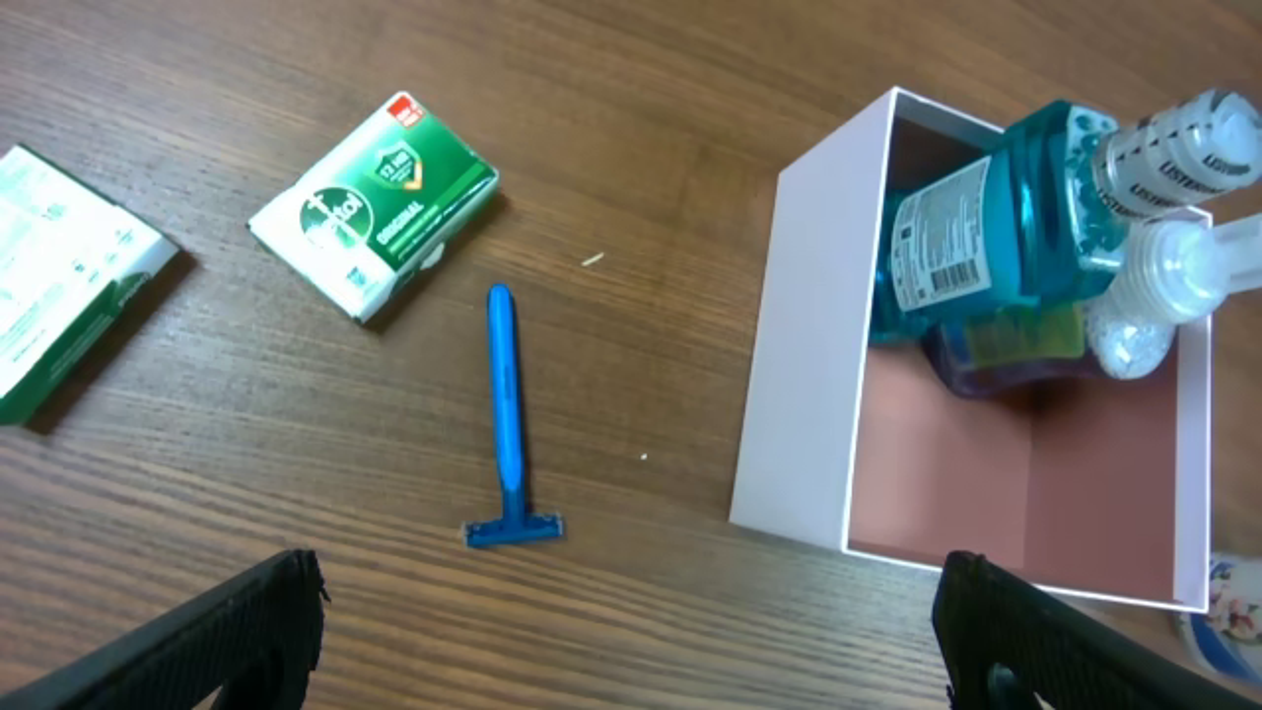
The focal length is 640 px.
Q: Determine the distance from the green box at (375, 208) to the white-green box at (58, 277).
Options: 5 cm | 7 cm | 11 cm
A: 11 cm
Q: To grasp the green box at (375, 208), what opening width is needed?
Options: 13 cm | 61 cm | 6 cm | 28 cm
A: 6 cm
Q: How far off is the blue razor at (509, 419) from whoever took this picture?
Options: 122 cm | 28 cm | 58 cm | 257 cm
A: 28 cm
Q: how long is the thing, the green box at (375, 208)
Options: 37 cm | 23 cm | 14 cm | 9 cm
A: 9 cm
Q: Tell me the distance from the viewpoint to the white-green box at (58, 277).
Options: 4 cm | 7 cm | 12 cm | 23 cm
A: 23 cm
